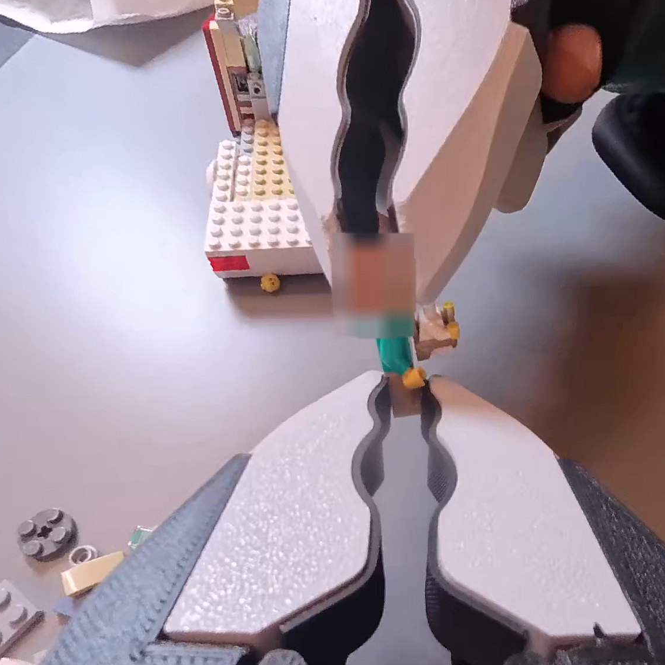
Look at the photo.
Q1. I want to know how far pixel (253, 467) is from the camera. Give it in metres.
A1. About 0.092 metres.

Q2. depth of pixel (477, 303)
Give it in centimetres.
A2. Pixel (477, 303) sits about 21.9 centimetres away.

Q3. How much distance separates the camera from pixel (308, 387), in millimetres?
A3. Looks like 197 millimetres.

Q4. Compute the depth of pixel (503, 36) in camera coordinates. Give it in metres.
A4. Around 0.101 metres.

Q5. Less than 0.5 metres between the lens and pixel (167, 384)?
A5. Yep.

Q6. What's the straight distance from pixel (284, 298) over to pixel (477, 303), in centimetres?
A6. approx 8.9 centimetres

